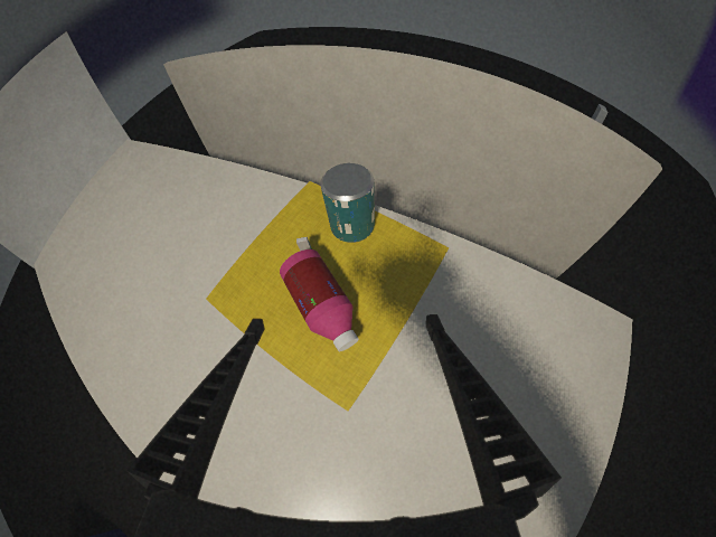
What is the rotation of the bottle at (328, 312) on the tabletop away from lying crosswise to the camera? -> Approx. 58°
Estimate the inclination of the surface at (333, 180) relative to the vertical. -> Approx. 90°
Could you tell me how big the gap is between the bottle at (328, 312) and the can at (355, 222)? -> Approx. 4.9 cm
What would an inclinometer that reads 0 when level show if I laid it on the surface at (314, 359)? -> Approx. 0°
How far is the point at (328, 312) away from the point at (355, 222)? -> Approx. 14.0 cm
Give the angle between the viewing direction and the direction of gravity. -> Approx. 27°
